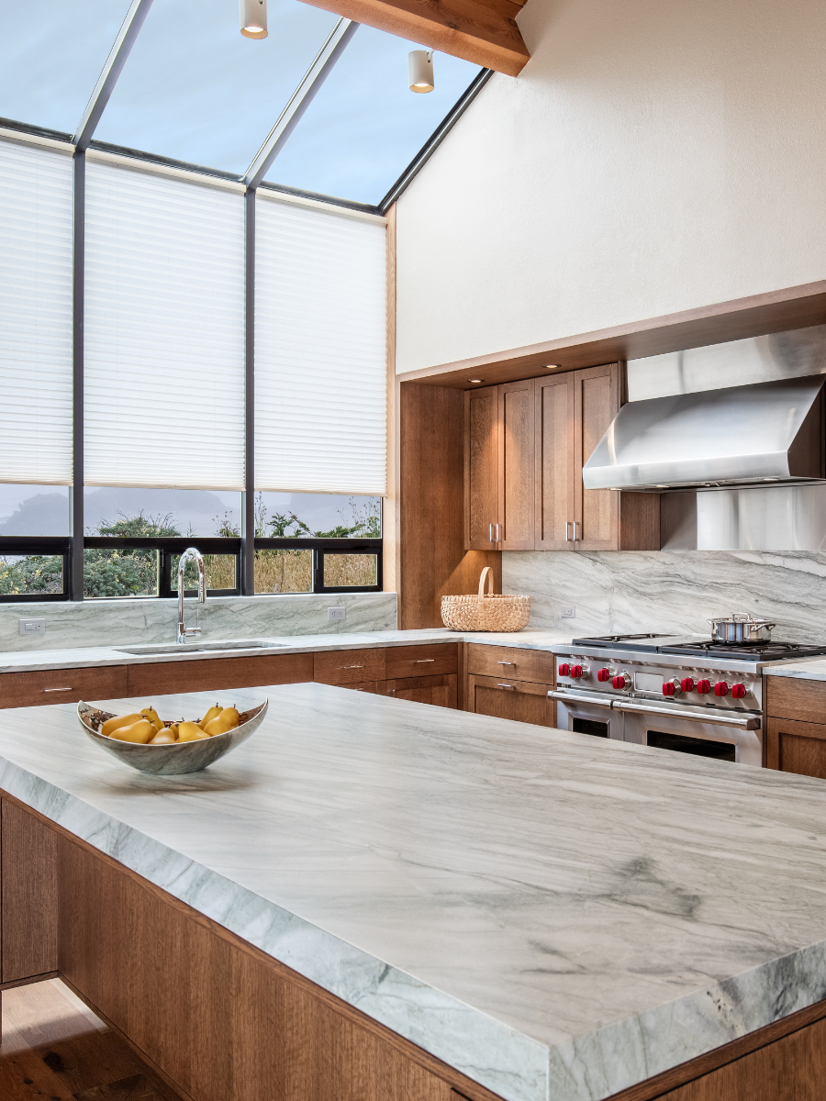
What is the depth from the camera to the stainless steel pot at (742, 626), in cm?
454.3
